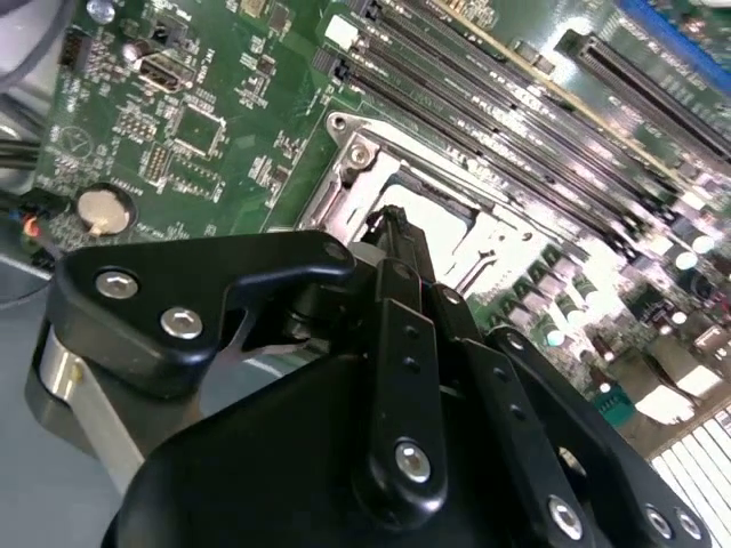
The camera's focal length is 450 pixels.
Given point column 358, row 528 and point column 211, row 219, the farther one from the lens is point column 211, row 219.
In camera coordinates, point column 192, row 159 has a depth of 180 millimeters.
The actual distance between point column 227, row 304 and point column 23, row 172 is close to 172 millimeters.
The distance between the lens and point column 712, row 489 is 196 millimeters.
Of the two, point column 227, row 304 and point column 78, row 126, the one nearest the camera is point column 227, row 304.
The camera is separated from point column 23, row 172 by 197 millimeters.
The direct distance between point column 192, row 159 and point column 712, row 489 works out to 262 millimeters.
